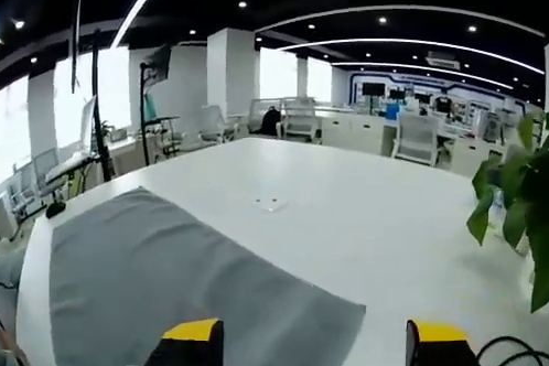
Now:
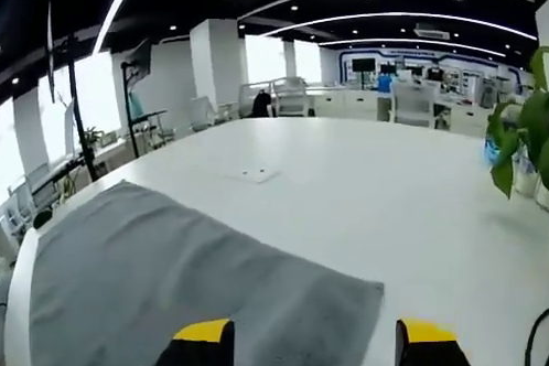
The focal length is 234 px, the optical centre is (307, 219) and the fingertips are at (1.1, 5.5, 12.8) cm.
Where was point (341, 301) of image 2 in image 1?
[333, 317]
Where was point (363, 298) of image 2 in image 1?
[350, 316]
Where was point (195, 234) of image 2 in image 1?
[217, 253]
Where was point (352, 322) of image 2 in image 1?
[339, 334]
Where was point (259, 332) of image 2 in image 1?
[268, 338]
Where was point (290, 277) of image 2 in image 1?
[294, 295]
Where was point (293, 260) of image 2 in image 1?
[298, 282]
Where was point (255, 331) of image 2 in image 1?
[264, 337]
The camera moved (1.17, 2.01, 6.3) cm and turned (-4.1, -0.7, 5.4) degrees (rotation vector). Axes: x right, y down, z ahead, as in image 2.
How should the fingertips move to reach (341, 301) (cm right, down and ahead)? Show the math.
Match in image 1: (333, 317)
Lens distortion: small
Corrected for the turn = (333, 317) rotated by (4.1, 0.7, -5.4) degrees = (343, 295)
Disparity in y = 295 - 301 = -6 px, too small to triangulate
Estimated depth ≈ 17.3 cm
Right of the camera ≈ 2.6 cm
Down from the camera ≈ 6.4 cm
From the fingertips = (right, down, depth) - fingertips = (2.6, 6.4, 17.3) - (1.1, 5.5, 12.8) = (1.5, 0.9, 4.5) cm
Would closing now pinch that exact spot? no
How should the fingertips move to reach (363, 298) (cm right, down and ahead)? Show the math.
Match in image 1: (350, 316)
Lens distortion: small
Corrected for the turn = (350, 316) rotated by (4.1, 0.7, -5.4) degrees = (360, 293)
Disparity in y = 293 - 298 = -5 px, too small to triangulate
Estimated depth ≈ 17.2 cm
Right of the camera ≈ 4.4 cm
Down from the camera ≈ 6.3 cm
From the fingertips = (right, down, depth) - fingertips = (4.4, 6.3, 17.2) - (1.1, 5.5, 12.8) = (3.3, 0.8, 4.4) cm
Would closing now pinch that exact spot? no
